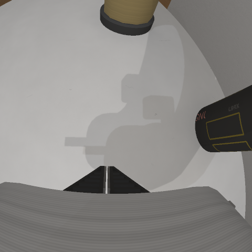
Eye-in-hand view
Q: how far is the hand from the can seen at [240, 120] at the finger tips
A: 12.4 centimeters
